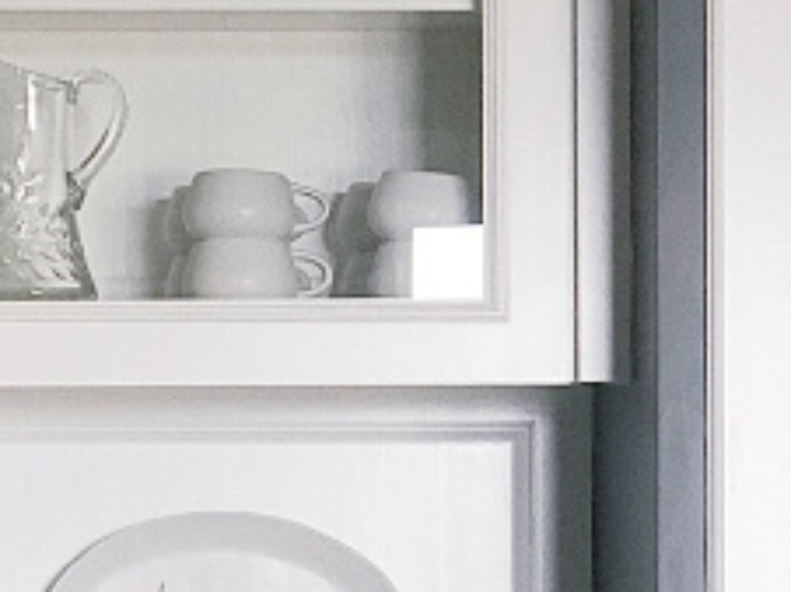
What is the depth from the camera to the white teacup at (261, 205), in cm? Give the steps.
Edges: (175, 205), (330, 205)
True size across the line of sight ~ 14.7 cm
Size in the image = 330 - 175 = 155 px
Focal length ~ 2900 px
Distance = focal length * true size / size in the image = 2900 * 14.7 / 155 = 275.0 cm
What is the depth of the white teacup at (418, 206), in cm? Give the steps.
Edges: (366, 211), (469, 199)
True size across the line of sight ~ 9.9 cm
Size in the image = sqrt((469 - 366)**2 + (211 - 199)**2) = 104 px
Distance = focal length * true size / size in the image = 2900 * 9.9 / 104 = 276.1 cm
